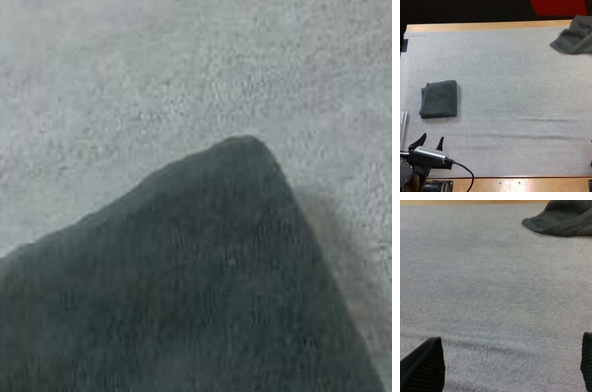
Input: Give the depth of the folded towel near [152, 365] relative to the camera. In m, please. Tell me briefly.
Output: I'd estimate 0.425 meters.
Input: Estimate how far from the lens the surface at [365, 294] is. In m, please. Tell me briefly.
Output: Around 0.449 meters.
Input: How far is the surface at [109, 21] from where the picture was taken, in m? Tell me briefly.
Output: 0.642 meters.
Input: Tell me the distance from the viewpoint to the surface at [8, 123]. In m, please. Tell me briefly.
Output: 0.605 meters or so.
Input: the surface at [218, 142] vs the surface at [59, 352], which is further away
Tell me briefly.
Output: That would be the surface at [218, 142].
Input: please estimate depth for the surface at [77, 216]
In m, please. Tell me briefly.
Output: The surface at [77, 216] sits about 0.537 meters away.
